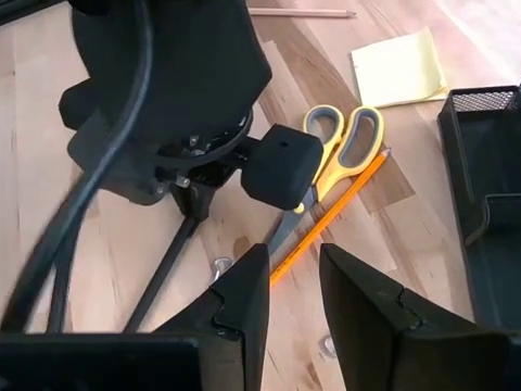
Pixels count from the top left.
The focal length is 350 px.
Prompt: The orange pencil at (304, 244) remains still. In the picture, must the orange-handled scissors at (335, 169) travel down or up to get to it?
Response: down

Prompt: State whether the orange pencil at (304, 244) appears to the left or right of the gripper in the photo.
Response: right

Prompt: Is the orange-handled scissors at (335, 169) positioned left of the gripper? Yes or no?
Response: No.

